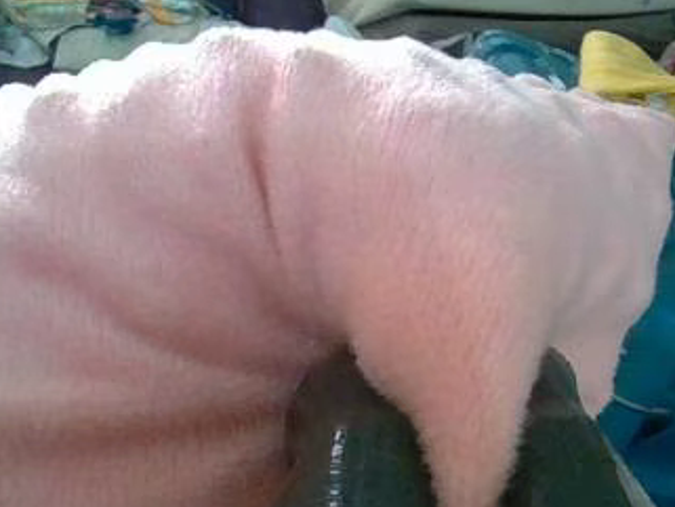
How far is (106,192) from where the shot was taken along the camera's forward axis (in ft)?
0.327

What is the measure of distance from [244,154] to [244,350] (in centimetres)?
2.1

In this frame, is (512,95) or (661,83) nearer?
(512,95)

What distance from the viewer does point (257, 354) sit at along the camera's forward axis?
0.312ft

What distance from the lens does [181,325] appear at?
9.6 cm

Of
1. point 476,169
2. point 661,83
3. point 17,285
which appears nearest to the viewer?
point 476,169

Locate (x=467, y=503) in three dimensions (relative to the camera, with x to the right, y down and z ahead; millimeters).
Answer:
(10, 19, 64)

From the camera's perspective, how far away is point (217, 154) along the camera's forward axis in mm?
95

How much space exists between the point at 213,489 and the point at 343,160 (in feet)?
0.127

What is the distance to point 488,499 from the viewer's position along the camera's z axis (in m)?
0.064

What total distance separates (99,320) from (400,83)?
0.137 ft

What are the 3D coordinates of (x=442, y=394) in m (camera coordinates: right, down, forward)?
(0.008, 0.011, 0.067)

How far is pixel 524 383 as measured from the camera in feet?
0.220

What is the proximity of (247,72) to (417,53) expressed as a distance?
0.064 ft

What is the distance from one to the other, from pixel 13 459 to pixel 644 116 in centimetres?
11.0

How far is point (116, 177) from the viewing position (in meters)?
0.100

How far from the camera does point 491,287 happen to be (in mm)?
69

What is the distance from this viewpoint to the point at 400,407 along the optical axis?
0.228ft

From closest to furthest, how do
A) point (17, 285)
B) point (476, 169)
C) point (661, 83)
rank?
1. point (476, 169)
2. point (17, 285)
3. point (661, 83)

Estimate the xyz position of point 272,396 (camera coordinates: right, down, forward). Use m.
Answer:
(-0.007, 0.016, 0.096)

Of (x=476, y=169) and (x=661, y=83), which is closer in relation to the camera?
(x=476, y=169)

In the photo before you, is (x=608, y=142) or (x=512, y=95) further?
(x=608, y=142)

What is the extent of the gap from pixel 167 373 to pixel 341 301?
25mm
